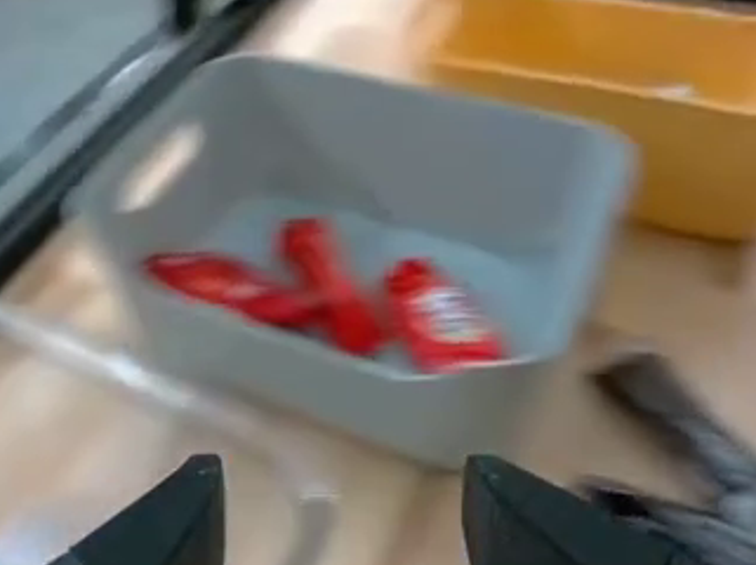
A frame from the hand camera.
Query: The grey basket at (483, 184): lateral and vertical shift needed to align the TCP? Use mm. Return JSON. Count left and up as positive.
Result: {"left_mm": -83, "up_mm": 9}
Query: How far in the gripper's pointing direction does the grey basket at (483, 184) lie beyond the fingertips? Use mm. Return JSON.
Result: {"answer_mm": 258}
